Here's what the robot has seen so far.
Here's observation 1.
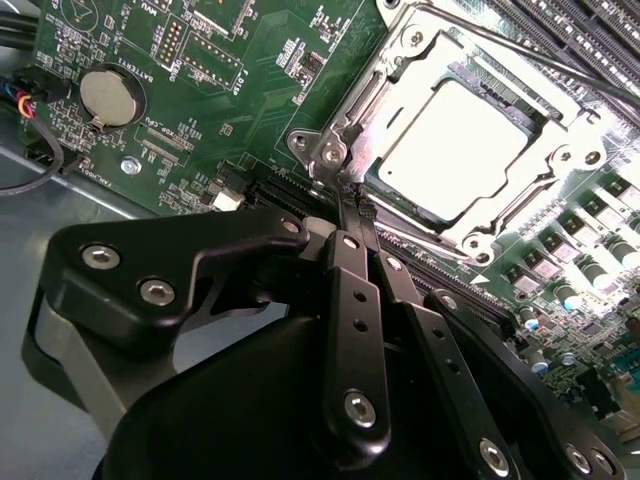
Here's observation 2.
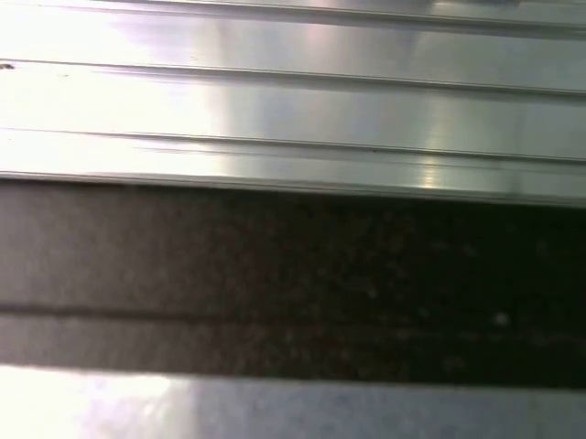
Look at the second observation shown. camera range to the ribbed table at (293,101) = 20.9 centimeters
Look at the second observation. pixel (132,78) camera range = 20.9 centimeters
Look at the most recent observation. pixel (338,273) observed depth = 18.3 centimeters
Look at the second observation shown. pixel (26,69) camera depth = 20.9 centimeters
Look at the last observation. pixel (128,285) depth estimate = 17.4 centimeters
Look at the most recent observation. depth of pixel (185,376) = 17.1 centimeters
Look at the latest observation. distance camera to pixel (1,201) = 19.1 centimeters
